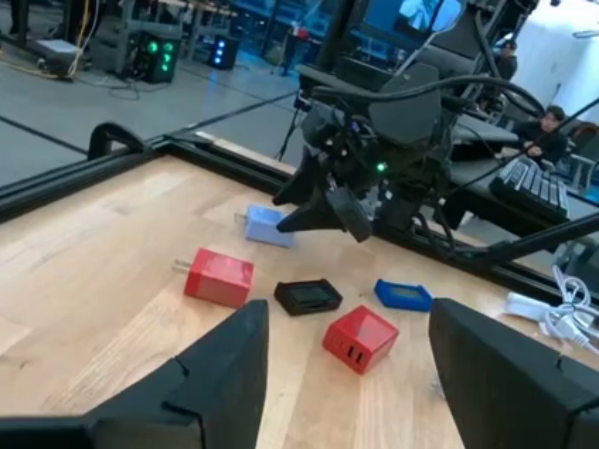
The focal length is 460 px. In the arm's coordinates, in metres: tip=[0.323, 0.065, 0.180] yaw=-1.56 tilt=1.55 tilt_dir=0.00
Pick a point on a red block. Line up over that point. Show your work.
Red block: pixel (360, 337)
Going straight down, the gripper lands: below the picture
Offset right in the picture ~ 0.088 m
Offset up in the picture ~ 0.241 m
Picture right, in the arm's axes = (cos(yaw), sin(yaw)) = (cos(-1.56), sin(-1.56)) = (0.011, -1.000)
Picture up, in the arm's axes = (-sin(yaw), cos(yaw)) = (1.000, 0.011)
Move = offset right * picture right + offset up * picture up = 0.088 * (0.011, -1.000) + 0.241 * (1.000, 0.011) = (0.242, -0.085) m
Goal = tip + move = (0.323, 0.065) + (0.242, -0.085) = (0.565, -0.020) m
Length of the move = sqrt(0.242**2 + (-0.085)**2) = 0.256 m
Already lined up (within 0.02 m)? 0.256 >= 0.02, so no
